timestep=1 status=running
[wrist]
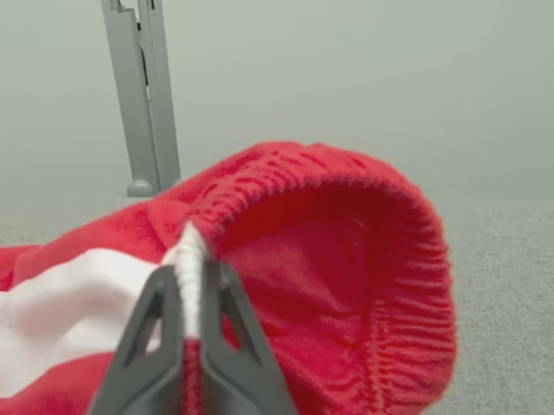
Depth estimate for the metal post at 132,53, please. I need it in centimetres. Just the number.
70.6
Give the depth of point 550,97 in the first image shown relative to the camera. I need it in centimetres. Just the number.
69.6
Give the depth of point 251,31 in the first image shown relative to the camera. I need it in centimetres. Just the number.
68.4
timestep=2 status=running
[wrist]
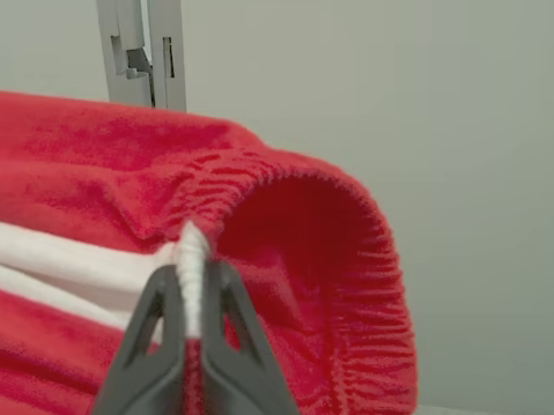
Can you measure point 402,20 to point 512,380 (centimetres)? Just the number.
35.4
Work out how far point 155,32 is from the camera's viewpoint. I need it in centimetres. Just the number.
49.0
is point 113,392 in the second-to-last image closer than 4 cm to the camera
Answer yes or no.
no
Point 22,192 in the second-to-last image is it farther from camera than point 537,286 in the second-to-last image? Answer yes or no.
yes
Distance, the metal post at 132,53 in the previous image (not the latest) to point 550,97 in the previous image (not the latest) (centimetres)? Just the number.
48.5
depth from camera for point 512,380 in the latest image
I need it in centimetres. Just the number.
58.2
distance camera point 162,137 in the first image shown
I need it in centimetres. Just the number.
75.6
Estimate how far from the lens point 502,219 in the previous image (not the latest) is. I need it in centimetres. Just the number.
42.1
